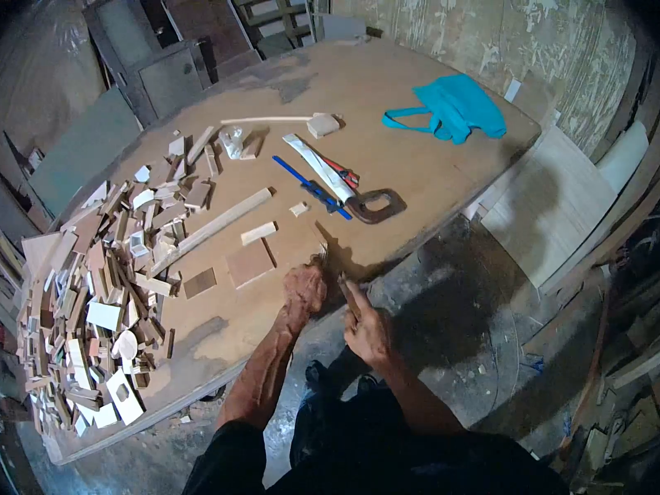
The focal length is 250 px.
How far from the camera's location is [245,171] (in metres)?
0.668

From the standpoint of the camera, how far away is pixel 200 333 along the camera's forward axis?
19.10 inches

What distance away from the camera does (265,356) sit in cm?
34.4

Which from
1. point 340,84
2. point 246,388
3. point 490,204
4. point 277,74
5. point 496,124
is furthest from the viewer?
point 490,204

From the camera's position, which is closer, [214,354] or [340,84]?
[214,354]

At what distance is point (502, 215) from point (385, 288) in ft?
2.970

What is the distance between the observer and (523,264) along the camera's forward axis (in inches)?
50.30

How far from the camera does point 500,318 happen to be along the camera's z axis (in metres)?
1.217

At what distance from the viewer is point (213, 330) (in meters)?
0.489

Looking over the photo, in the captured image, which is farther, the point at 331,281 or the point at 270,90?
the point at 270,90

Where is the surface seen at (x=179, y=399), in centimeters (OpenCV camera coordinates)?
(-34.3, 34.5, 42.8)

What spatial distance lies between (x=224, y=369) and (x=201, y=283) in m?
0.209

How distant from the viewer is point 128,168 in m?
0.802

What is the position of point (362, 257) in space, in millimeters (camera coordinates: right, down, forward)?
(67, 21, 531)

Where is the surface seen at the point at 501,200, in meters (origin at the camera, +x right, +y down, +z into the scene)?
(1.096, -0.310, 1.335)

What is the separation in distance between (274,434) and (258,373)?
3.622 ft

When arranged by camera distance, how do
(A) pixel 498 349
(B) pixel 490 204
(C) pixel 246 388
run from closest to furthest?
(C) pixel 246 388
(A) pixel 498 349
(B) pixel 490 204

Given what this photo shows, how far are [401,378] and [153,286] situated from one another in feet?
1.957

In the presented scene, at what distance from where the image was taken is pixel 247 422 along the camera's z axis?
265 millimetres

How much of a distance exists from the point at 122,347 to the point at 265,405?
462 millimetres

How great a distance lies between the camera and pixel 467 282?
52.36 inches

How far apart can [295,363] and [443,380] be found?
817 millimetres
